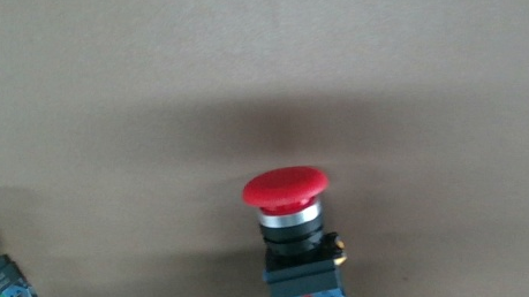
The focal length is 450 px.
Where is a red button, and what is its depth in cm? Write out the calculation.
Position in the image: (288, 190)
Opposite edges: (243, 191), (320, 191)
Size in pixels = 320 - 243 = 77 px
Actual size ~ 3.5 cm
Distance from the camera = focal length * actual size / size in pixels = 450 * 3.5 / 77 = 20.5 cm
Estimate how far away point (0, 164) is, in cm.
21.5
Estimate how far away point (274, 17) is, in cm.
20.1
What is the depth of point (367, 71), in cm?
20.7
